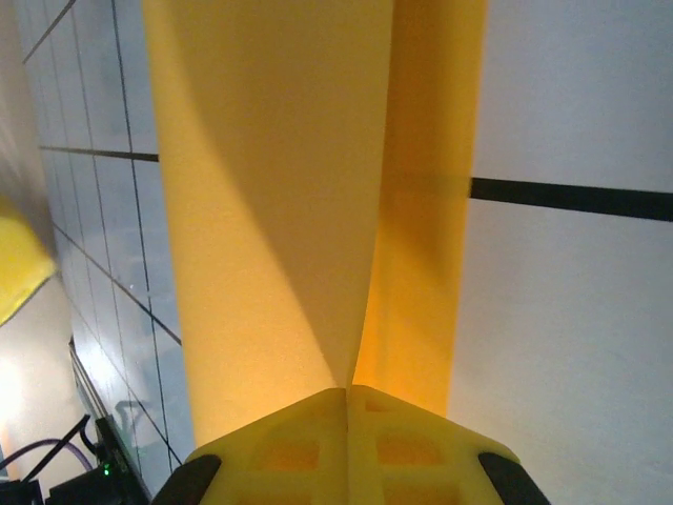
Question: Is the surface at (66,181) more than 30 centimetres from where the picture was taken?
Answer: Yes

